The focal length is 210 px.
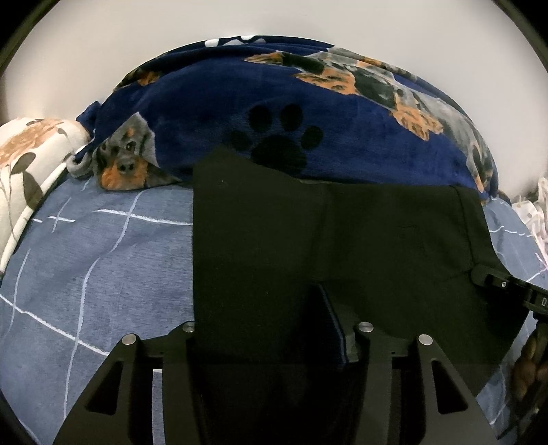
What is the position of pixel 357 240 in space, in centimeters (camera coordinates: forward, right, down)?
(14.3, 5.9, 0.7)

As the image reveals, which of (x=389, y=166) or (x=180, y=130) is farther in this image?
(x=389, y=166)

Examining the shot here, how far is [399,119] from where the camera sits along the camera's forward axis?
0.549 ft

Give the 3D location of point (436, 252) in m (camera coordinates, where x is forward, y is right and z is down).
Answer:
(0.139, 0.137, 0.018)

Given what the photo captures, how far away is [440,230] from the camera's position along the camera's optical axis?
14.5 cm

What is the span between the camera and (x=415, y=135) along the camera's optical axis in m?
0.169

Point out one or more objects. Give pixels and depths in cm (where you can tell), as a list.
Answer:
- navy dog-print blanket [274,96]: 15.6 cm
- black pants [325,246]: 13.8 cm
- floral pillow [31,161]
- blue checked bed sheet [96,267]: 12.0 cm

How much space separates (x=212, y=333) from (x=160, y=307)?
0.195 feet

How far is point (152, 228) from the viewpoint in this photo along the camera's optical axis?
6.06 inches

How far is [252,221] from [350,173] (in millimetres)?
120

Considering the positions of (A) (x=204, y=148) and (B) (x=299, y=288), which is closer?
(B) (x=299, y=288)

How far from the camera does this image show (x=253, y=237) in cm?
10.6

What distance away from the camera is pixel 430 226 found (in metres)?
0.147

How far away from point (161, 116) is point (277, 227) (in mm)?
155

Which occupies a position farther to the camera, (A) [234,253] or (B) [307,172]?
(B) [307,172]

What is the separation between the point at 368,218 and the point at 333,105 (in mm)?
106

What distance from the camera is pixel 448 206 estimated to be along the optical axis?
0.150m

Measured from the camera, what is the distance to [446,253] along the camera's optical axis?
13.7 centimetres
